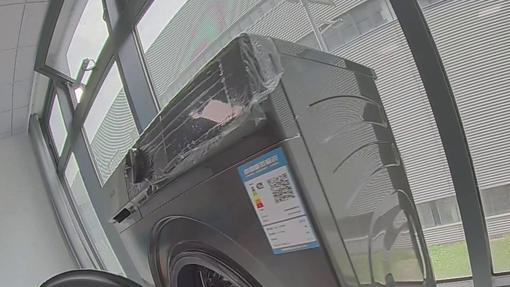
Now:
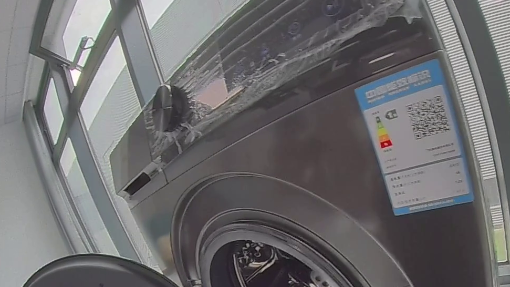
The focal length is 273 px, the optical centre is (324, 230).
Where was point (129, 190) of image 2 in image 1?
[117, 219]
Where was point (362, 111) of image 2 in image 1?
[243, 182]
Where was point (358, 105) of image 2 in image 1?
[241, 178]
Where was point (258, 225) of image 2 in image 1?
[203, 254]
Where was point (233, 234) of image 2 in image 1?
[188, 259]
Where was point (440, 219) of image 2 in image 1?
[302, 258]
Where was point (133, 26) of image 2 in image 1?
[129, 52]
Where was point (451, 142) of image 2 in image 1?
[297, 205]
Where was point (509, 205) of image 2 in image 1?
[464, 224]
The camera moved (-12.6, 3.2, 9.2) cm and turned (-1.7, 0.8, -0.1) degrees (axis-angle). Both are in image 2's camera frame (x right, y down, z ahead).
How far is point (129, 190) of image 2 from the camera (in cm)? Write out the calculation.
Same point in image 1: (117, 219)
Lens distortion: too large to triangulate
Depth by eye ≈ 44.5 cm
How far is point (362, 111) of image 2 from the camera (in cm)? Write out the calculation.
Same point in image 1: (243, 182)
Lens distortion: too large to triangulate
Depth by eye ≈ 20.7 cm
